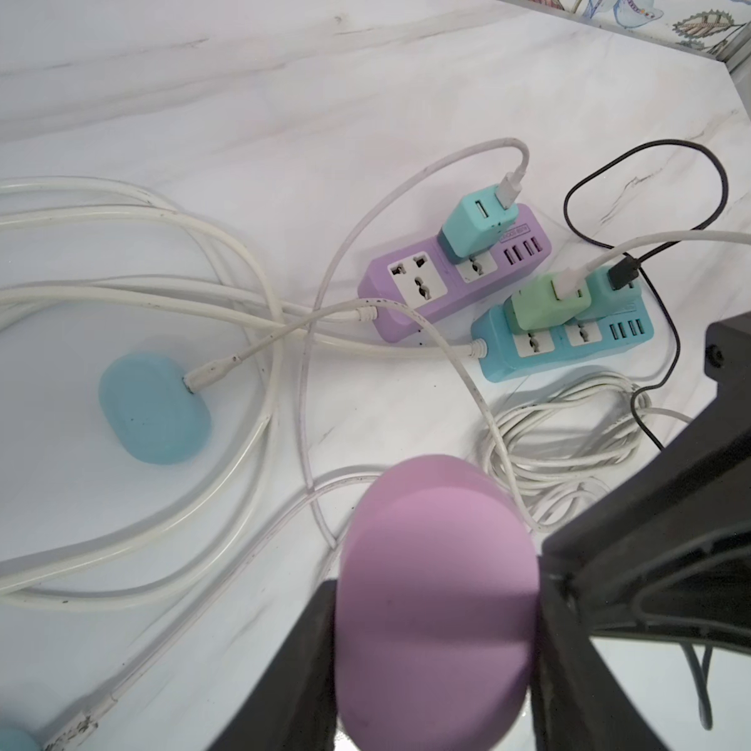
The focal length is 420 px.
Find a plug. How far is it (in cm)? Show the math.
Location: (480, 220)
Edges: (441, 246), (502, 204)
Span in pixels = sqrt((502 - 441)**2 + (246 - 204)**2) = 74 px
Physical span ~ 5.0 cm
Depth = focal length * physical span / span in pixels = 420 * 5.0 / 74 = 28.4 cm
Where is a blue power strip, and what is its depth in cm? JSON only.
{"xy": [530, 353], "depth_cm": 30.7}
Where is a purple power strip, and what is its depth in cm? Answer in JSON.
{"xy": [413, 277], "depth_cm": 29.0}
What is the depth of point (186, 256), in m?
0.27
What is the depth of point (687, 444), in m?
0.10
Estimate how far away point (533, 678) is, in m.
0.09
